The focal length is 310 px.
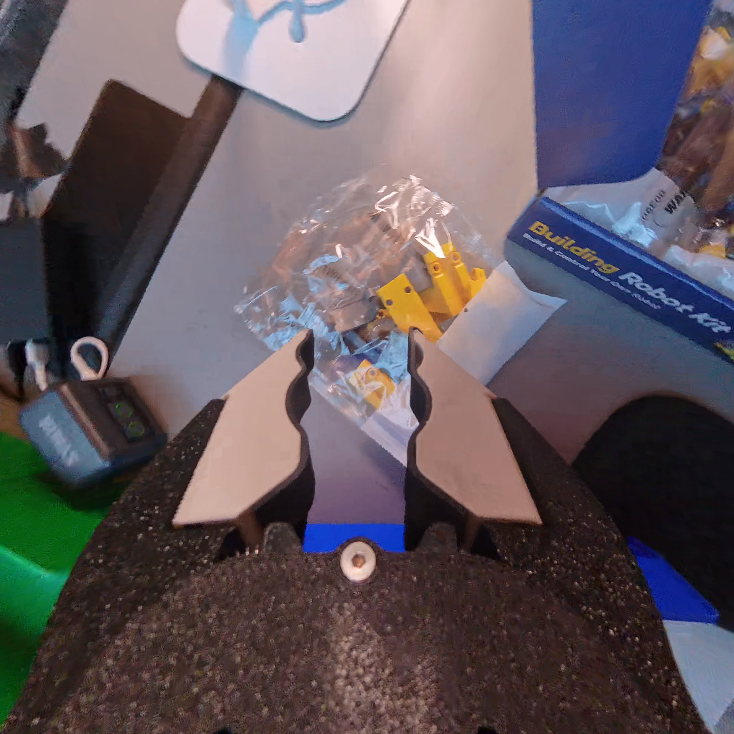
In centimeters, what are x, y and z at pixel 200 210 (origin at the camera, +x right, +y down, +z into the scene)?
(-14.4, -13.6, 26.6)

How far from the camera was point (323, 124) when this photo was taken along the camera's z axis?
0.255 metres

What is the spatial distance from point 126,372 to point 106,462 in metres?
0.091

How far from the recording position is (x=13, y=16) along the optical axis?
3.299 ft

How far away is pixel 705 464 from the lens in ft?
0.724

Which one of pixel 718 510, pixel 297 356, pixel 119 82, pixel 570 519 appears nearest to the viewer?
pixel 570 519

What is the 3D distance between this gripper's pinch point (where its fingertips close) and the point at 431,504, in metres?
0.095

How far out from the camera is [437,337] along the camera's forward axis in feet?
0.766

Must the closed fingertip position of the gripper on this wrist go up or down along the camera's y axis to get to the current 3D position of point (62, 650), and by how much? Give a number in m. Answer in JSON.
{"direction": "down", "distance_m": 0.056}

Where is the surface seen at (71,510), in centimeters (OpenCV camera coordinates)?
(-21.4, 10.4, 22.3)

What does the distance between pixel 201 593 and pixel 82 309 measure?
1.107 feet

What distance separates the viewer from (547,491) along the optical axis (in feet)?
0.223

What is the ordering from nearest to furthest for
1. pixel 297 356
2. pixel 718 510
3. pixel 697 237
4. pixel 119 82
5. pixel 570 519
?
1. pixel 570 519
2. pixel 297 356
3. pixel 697 237
4. pixel 718 510
5. pixel 119 82

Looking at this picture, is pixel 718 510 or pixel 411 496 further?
pixel 718 510

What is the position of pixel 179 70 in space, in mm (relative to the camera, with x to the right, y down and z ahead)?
(-161, -255, 264)

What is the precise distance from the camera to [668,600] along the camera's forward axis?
155 millimetres

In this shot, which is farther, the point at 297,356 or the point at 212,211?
the point at 212,211

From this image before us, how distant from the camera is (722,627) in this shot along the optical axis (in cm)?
22.3

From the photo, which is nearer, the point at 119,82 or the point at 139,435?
the point at 139,435

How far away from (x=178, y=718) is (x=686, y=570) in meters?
0.330

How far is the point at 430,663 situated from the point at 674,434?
0.283 m

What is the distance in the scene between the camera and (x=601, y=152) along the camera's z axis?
145 millimetres

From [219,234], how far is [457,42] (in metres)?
0.245

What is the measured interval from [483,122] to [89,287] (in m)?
0.363

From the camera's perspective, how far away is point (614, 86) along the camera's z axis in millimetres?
118

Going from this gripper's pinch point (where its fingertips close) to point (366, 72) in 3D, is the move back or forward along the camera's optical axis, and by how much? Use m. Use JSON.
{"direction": "forward", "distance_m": 0.094}

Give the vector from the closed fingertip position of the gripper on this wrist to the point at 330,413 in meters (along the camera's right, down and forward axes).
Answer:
(-0.031, 0.054, 0.109)
